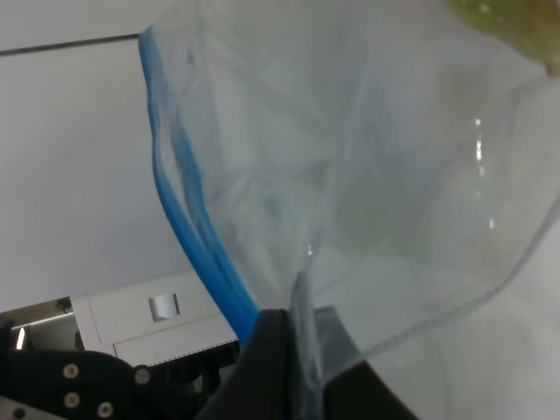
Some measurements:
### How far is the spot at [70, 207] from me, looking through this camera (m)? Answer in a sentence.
It's 0.855 meters away.

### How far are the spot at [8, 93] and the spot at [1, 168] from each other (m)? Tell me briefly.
Around 0.119 meters.

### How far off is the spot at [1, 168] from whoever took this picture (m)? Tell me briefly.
Looks like 0.795 meters.

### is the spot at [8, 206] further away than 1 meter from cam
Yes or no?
No.

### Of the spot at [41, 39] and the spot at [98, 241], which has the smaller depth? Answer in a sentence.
It looks like the spot at [41, 39] is nearer.

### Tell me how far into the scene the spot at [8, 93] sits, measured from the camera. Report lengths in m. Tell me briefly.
Maybe 0.742 meters.

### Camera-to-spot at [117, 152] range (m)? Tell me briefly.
Maybe 0.822 meters.

